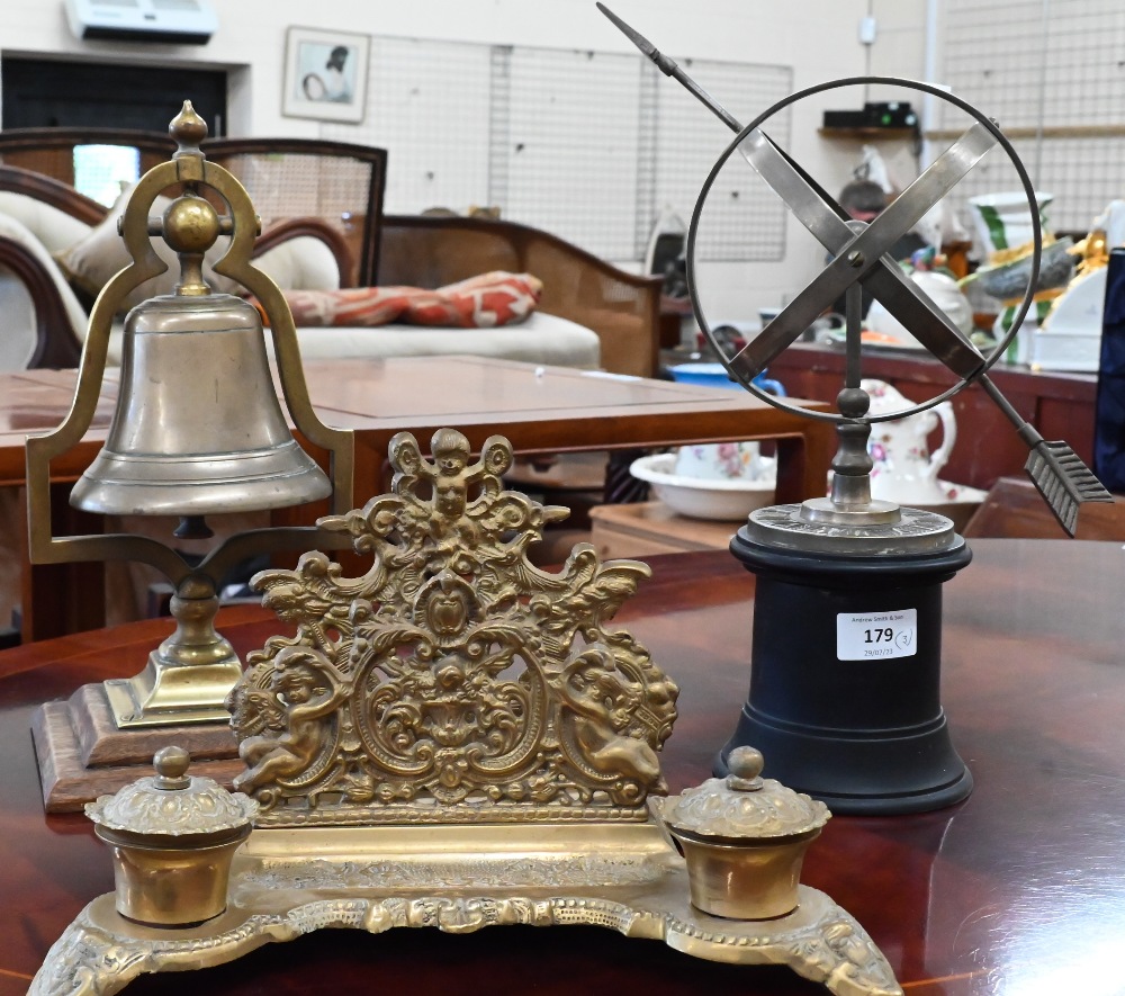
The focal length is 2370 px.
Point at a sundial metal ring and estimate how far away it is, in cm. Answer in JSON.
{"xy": [863, 256], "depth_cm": 110.3}
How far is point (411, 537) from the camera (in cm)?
101.5
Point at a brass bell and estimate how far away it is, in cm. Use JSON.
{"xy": [197, 418], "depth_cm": 115.4}
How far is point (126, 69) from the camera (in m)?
5.289
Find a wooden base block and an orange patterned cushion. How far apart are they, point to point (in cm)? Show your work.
Wooden base block: pixel (113, 750), depth ≈ 113.4 cm
Orange patterned cushion: pixel (422, 304), depth ≈ 434.8 cm
Offset across the image ≈ 47.7 cm
Depth offset = 434.8 − 113.4 = 321.4 cm
Distance = √(offset across the image² + depth offset²) = √(47.7² + 321.4²) = 324.9 cm
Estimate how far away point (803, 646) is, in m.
1.123
